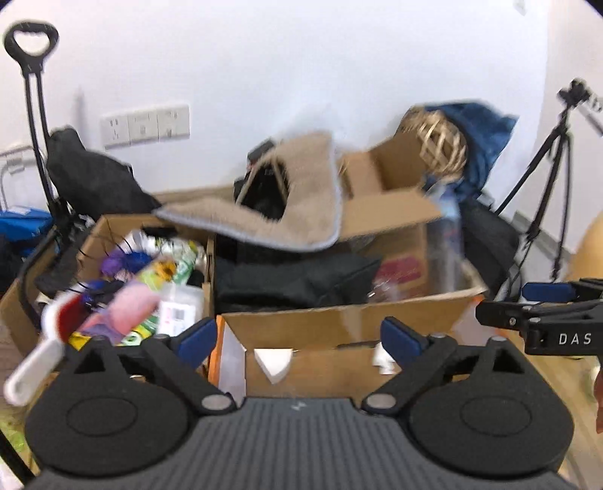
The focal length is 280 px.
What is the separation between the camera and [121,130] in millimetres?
587

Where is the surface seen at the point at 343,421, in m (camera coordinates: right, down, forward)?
(0.009, 0.037, 0.053)

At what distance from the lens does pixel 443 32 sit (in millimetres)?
584

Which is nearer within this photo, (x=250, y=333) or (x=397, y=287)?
(x=250, y=333)

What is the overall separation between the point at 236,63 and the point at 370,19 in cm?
38.4

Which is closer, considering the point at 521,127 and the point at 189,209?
the point at 189,209

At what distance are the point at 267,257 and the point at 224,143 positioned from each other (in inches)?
18.15

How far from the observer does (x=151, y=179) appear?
68.7cm

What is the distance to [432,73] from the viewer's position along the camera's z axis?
663mm

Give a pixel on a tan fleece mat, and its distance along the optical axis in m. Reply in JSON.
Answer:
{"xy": [311, 196], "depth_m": 0.433}

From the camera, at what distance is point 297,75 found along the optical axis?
0.620m

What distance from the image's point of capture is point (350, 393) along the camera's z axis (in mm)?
278

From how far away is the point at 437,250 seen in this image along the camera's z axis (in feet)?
1.533

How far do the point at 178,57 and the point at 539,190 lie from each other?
153.1cm

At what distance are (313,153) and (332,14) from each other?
43.4 cm

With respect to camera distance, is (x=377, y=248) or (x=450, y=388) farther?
(x=377, y=248)

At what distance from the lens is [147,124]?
0.602 metres

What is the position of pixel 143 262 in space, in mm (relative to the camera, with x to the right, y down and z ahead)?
(-234, 16, 376)
